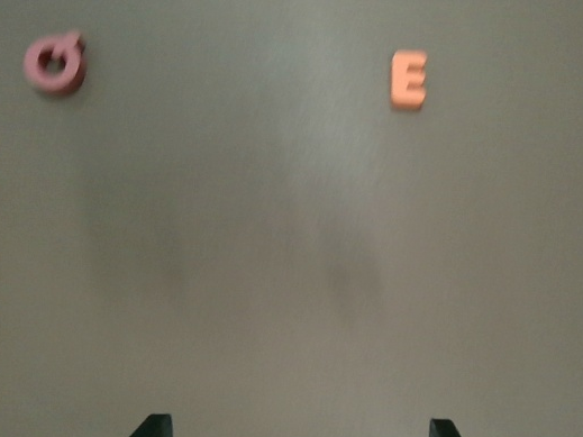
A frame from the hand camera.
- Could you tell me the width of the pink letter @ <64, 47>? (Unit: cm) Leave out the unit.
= 3.5
